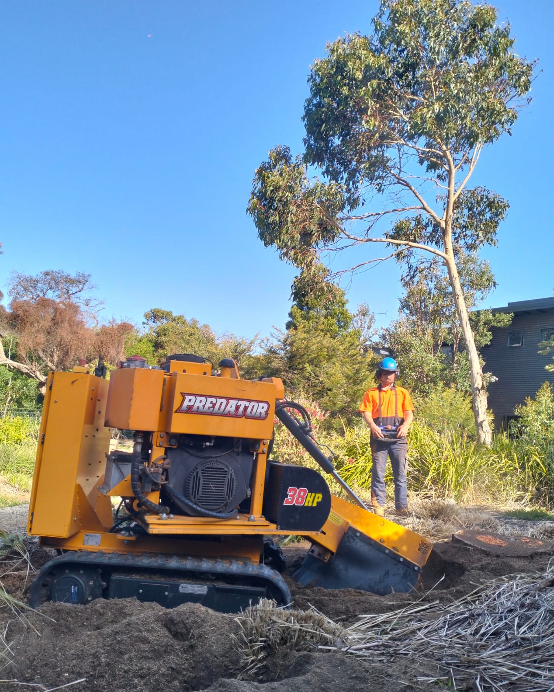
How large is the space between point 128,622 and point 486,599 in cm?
201

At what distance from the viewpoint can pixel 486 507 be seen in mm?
8229

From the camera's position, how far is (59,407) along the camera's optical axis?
3890 mm

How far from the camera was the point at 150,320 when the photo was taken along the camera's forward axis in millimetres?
29386

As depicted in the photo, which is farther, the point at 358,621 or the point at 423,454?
the point at 423,454

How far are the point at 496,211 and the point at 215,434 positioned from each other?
45.6 ft

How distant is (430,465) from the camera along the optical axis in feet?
28.7

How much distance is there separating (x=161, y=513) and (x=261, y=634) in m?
1.07

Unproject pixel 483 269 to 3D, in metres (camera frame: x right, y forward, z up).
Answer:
(7.59, 21.80, 2.83)

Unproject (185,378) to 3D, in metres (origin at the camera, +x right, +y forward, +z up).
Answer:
(-0.56, 3.65, -0.20)

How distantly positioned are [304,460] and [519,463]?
3.61 metres

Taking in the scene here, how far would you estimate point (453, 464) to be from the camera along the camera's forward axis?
8666 millimetres

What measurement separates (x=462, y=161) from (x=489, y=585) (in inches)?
511

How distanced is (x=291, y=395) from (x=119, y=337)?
8.79 meters

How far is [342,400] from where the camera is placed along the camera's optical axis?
13235mm

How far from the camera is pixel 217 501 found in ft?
12.6

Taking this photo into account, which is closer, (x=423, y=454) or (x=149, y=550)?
(x=149, y=550)

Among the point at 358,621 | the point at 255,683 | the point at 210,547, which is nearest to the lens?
the point at 255,683

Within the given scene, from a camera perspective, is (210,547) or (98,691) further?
(210,547)

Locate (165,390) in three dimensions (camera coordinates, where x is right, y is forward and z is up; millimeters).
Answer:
(-701, 3722, -280)

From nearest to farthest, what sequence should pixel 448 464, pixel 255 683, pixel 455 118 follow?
pixel 255 683
pixel 448 464
pixel 455 118

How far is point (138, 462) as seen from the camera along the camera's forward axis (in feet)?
12.0

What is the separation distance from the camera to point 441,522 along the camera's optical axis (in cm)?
689
